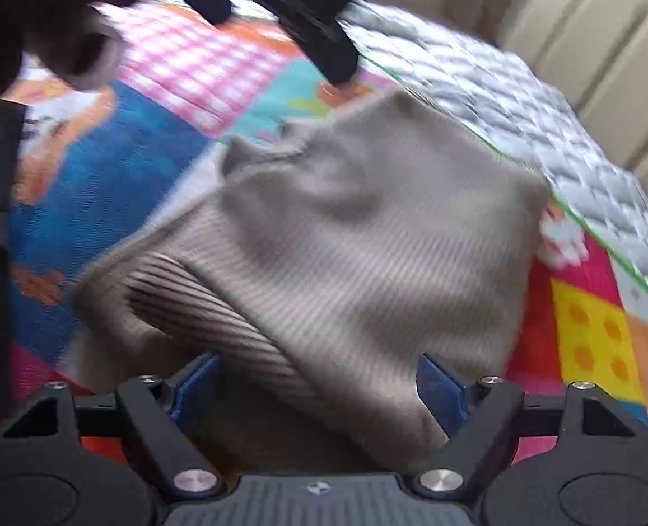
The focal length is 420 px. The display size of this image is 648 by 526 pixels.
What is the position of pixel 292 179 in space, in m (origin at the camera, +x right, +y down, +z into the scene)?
(-0.018, -0.049, 0.239)

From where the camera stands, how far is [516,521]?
0.04m

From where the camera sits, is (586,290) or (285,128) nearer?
(285,128)

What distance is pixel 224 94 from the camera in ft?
1.11

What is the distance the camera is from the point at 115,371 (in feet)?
0.56

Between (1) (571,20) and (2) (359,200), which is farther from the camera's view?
(1) (571,20)

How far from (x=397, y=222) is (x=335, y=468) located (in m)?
0.15

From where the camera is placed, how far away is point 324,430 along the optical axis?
7.28 inches

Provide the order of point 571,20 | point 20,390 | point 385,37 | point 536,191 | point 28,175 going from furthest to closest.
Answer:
point 571,20
point 385,37
point 536,191
point 28,175
point 20,390

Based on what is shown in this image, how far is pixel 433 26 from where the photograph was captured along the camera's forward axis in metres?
0.77

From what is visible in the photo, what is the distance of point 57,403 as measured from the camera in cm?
7.3

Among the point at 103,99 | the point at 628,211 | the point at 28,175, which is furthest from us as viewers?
the point at 628,211

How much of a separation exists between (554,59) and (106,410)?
1017mm

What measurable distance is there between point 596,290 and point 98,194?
404mm

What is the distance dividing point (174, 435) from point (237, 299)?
106 mm

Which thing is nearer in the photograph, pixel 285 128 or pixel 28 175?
pixel 28 175

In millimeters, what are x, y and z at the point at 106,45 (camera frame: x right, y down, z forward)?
(-76, -76, 118)

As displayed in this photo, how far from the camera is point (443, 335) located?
0.685ft

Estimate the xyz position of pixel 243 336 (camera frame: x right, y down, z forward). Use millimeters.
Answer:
(-31, 29, 161)

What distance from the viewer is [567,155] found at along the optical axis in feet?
1.73

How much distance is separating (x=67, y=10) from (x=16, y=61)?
0.03 meters

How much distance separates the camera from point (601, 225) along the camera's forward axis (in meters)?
0.42

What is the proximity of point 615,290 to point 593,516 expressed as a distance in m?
0.38
